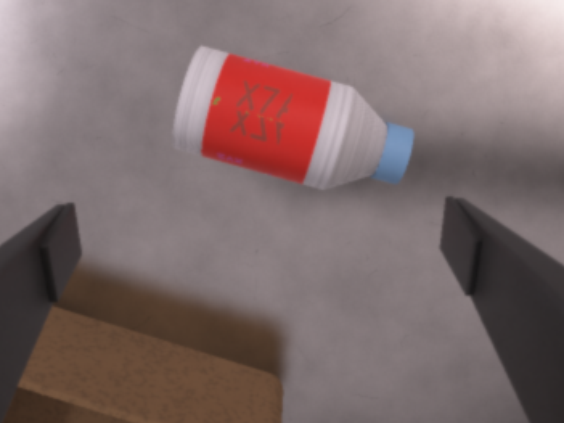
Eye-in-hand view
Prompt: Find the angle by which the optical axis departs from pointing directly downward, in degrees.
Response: around 13 deg

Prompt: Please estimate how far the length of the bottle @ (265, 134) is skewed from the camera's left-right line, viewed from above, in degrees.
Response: around 15 deg

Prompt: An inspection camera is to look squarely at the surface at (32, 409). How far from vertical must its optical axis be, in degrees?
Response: around 0 deg

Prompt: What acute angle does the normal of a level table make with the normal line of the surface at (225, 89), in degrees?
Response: around 23 deg

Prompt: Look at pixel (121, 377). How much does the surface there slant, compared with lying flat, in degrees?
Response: around 90 deg

